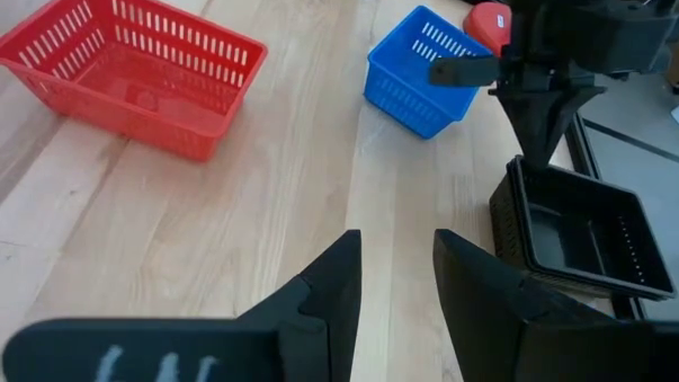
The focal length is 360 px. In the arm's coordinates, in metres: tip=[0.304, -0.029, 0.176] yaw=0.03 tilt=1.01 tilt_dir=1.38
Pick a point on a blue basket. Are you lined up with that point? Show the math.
Blue basket: pixel (423, 105)
Spot straight below the gripper: (289, 352)
Gap right in the picture ≈ 0.099 m
Gap up in the picture ≈ 0.226 m
Picture right, in the arm's axes = (cos(yaw), sin(yaw)) = (cos(0.03), sin(0.03)) = (1.000, 0.030)
Picture up, in the arm's axes = (-sin(yaw), cos(yaw)) = (-0.030, 1.000)
Move = gap right × picture right + gap up × picture up = 0.099 × (1.000, 0.030) + 0.226 × (-0.030, 1.000) = (0.092, 0.229) m
Target = tip + move = (0.304, -0.029) + (0.092, 0.229) = (0.396, 0.200) m
Length of the move = √(0.092² + 0.229²) = 0.247 m
Lined up (within 0.02 m)? 0.247 ≥ 0.02, so no
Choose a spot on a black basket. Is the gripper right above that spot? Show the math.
Black basket: pixel (571, 230)
Spot straight below the gripper: (289, 352)
Gap right in the picture ≈ 0.293 m
Gap up in the picture ≈ 0.139 m
Picture right, in the arm's axes = (cos(yaw), sin(yaw)) = (cos(0.03), sin(0.03)) = (1.000, 0.030)
Picture up, in the arm's axes = (-sin(yaw), cos(yaw)) = (-0.030, 1.000)
Move = gap right × picture right + gap up × picture up = 0.293 × (1.000, 0.030) + 0.139 × (-0.030, 1.000) = (0.289, 0.148) m
Target = tip + move = (0.304, -0.029) + (0.289, 0.148) = (0.593, 0.119) m
Length of the move = √(0.289² + 0.148²) = 0.325 m
Lined up (within 0.02 m)? 0.325 ≥ 0.02, so no
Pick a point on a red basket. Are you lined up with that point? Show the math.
Red basket: pixel (136, 68)
Spot straight below the gripper: (289, 352)
Gap right in the picture ≈ -0.167 m
Gap up in the picture ≈ 0.223 m
Picture right, in the arm's axes = (cos(yaw), sin(yaw)) = (cos(0.03), sin(0.03)) = (1.000, 0.030)
Picture up, in the arm's axes = (-sin(yaw), cos(yaw)) = (-0.030, 1.000)
Move = gap right × picture right + gap up × picture up = -0.167 × (1.000, 0.030) + 0.223 × (-0.030, 1.000) = (-0.174, 0.218) m
Target = tip + move = (0.304, -0.029) + (-0.174, 0.218) = (0.130, 0.189) m
Length of the move = √((-0.174)² + 0.218²) = 0.279 m
Lined up (within 0.02 m)? 0.279 ≥ 0.02, so no
